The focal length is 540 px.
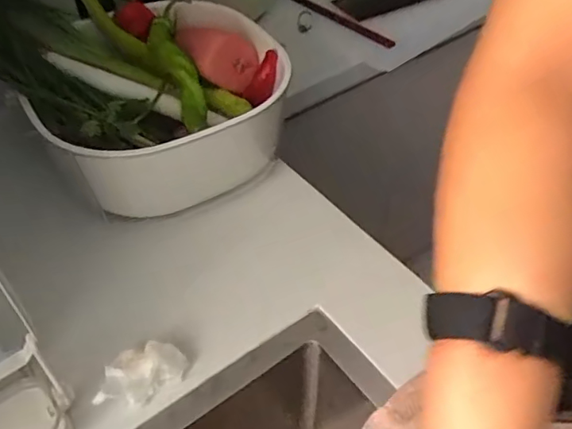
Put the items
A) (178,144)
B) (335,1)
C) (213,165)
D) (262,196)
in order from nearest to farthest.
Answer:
(178,144), (213,165), (262,196), (335,1)

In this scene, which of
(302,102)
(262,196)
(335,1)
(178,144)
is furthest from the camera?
(335,1)

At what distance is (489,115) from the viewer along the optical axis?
0.861ft

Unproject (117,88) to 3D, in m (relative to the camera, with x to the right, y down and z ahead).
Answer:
(-0.162, -0.121, 0.516)

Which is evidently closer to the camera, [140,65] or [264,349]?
[264,349]

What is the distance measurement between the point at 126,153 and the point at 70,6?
8.18 inches

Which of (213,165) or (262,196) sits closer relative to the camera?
(213,165)

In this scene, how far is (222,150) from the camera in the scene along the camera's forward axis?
48.8 cm

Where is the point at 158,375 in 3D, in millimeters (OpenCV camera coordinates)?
(-98, 124, 412)

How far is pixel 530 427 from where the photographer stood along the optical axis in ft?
0.800

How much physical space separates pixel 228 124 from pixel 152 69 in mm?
126

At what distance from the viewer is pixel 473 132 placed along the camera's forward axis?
268 mm

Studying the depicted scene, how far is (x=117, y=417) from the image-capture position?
398 mm

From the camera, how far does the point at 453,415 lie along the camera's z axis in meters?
0.243

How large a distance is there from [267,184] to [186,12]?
0.671ft

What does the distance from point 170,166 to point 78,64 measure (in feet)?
0.461

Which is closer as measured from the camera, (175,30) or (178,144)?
(178,144)

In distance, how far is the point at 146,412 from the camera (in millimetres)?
400

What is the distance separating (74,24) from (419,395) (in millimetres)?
465

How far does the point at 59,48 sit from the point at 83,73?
0.103 ft

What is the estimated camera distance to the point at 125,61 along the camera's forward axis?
0.527 m

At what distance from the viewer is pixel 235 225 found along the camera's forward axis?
538mm

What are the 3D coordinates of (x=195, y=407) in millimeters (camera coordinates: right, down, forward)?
(-70, 148, 410)
